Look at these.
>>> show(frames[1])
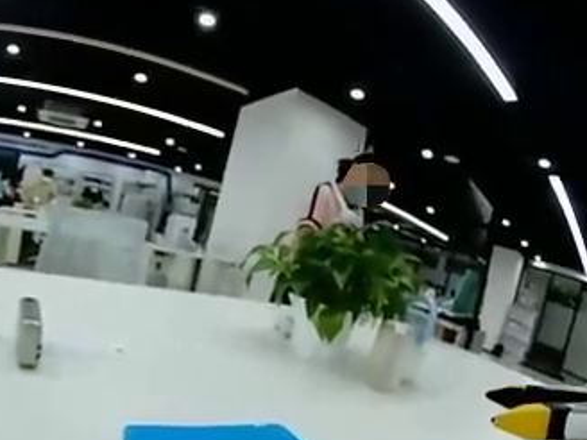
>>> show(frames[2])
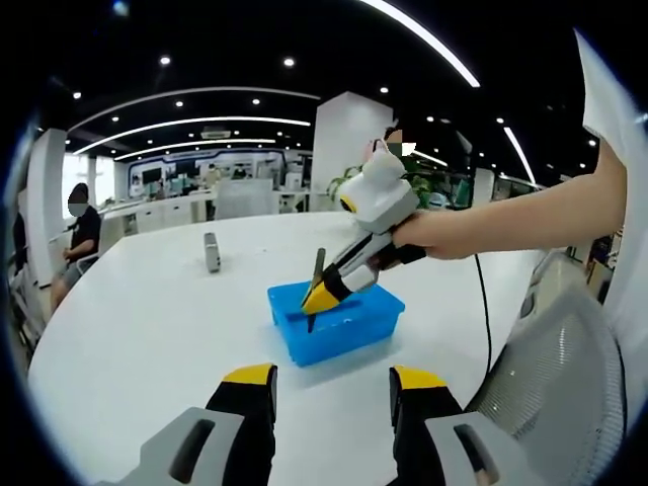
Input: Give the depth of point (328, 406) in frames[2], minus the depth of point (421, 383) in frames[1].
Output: -0.65 metres
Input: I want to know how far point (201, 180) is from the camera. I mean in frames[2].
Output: About 3.92 metres
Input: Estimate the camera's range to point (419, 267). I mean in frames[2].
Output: About 0.57 metres
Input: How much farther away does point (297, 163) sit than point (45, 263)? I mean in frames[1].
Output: About 2.03 metres
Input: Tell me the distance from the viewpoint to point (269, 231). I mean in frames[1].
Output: About 3.15 metres
